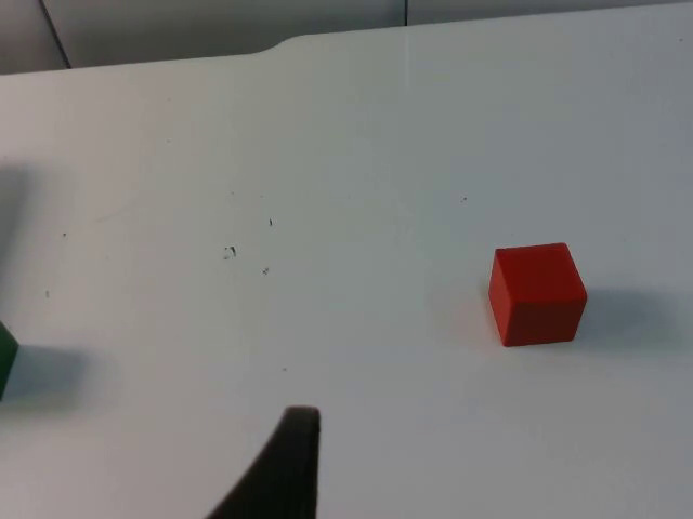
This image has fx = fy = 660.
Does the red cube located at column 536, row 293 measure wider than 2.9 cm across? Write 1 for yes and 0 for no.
1
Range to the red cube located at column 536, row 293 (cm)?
43.2 cm.
